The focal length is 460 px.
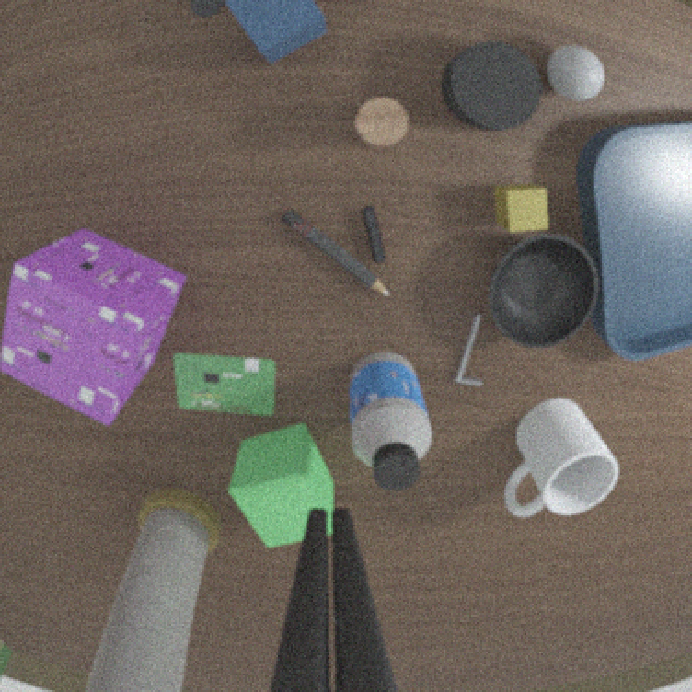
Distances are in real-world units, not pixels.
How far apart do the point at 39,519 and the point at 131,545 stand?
0.433 feet

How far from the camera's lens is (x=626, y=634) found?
616 mm

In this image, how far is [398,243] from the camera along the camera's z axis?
328mm

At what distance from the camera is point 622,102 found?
274 mm

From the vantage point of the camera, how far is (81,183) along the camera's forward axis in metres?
0.298

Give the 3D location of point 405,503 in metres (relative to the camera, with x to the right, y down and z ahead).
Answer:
(0.061, 0.157, 0.439)

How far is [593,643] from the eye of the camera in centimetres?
61.8

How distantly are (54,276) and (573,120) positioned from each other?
0.367 m

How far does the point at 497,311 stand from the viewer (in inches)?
12.93

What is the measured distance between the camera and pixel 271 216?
318 millimetres

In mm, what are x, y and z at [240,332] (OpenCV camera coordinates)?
(-83, -12, 356)

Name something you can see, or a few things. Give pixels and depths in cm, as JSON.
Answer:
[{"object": "cylinder", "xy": [381, 122], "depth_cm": 25.3}, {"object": "pencil", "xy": [332, 251], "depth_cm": 32.0}, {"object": "hex key", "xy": [466, 354], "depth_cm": 36.1}, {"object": "bottle", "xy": [389, 420], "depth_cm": 28.9}, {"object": "cube", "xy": [521, 207], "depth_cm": 28.7}, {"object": "box", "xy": [87, 321], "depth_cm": 24.7}]

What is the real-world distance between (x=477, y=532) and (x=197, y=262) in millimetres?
394

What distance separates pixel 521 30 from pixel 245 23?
185 millimetres

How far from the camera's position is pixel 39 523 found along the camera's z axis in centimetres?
46.0
